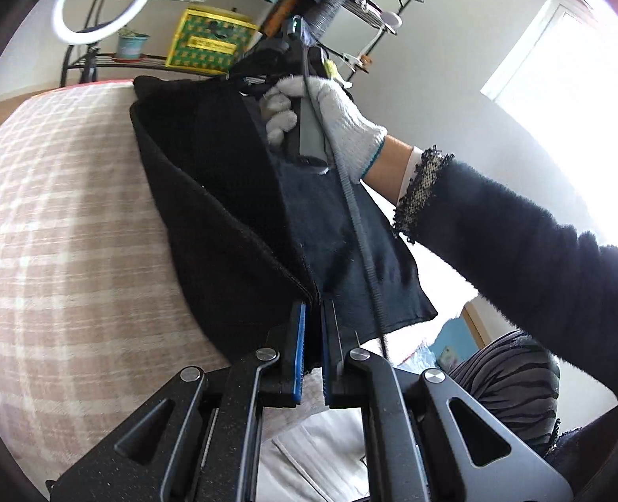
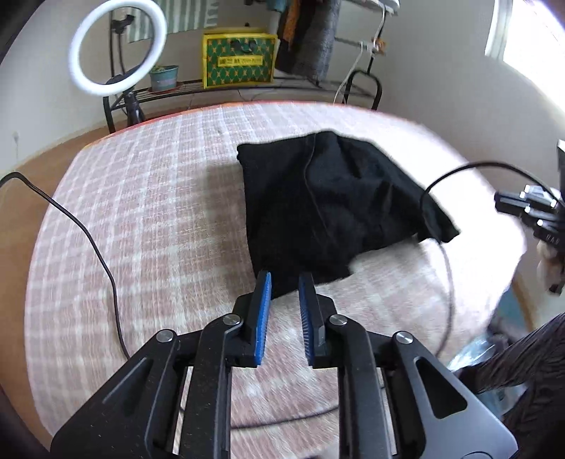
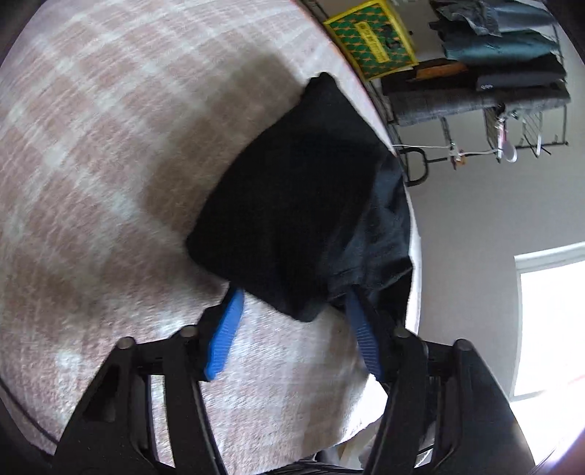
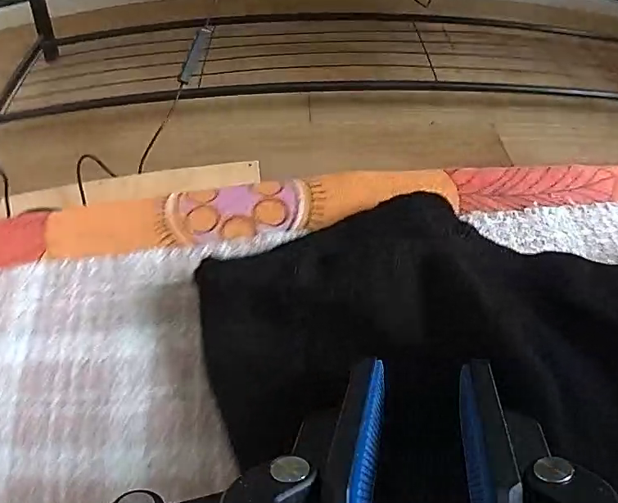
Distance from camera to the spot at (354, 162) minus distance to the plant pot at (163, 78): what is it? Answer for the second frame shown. Approx. -17.7 in
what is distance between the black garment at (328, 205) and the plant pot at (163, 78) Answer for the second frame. Approx. 39.0 in
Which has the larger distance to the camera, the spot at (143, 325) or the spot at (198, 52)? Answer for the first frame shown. The spot at (198, 52)
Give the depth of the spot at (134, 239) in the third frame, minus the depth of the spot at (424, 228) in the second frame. -5.2 in
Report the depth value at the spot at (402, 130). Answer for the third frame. Approx. 53.3 in
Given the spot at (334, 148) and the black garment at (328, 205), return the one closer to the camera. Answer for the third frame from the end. The black garment at (328, 205)
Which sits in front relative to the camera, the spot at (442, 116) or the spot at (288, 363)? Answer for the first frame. The spot at (288, 363)
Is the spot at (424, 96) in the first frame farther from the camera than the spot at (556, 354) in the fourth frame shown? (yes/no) Yes
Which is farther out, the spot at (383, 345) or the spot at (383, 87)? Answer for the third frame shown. The spot at (383, 87)
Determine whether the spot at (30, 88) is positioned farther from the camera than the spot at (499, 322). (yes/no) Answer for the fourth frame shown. Yes
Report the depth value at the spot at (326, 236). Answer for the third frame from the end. Approx. 7.7 in
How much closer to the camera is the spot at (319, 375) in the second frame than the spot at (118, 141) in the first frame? 2.5 in
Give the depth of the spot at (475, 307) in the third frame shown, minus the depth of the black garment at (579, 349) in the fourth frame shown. 29.6 in
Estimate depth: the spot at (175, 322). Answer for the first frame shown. Approx. 6.1 in
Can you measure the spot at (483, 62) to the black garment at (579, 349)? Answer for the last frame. Approx. 30.4 in
